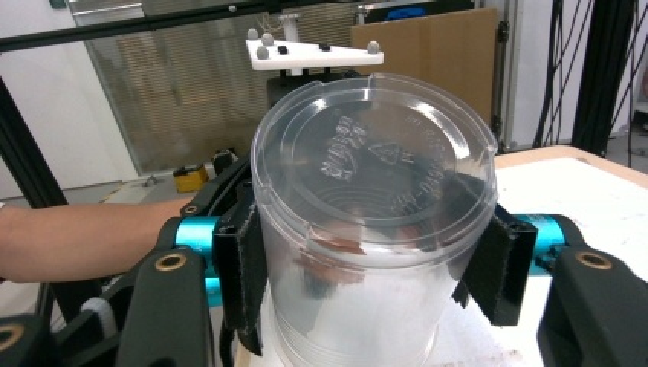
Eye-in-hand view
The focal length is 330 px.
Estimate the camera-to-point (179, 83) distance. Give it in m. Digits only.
2.23
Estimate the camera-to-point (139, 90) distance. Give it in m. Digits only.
2.25
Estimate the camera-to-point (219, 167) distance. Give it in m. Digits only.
2.35
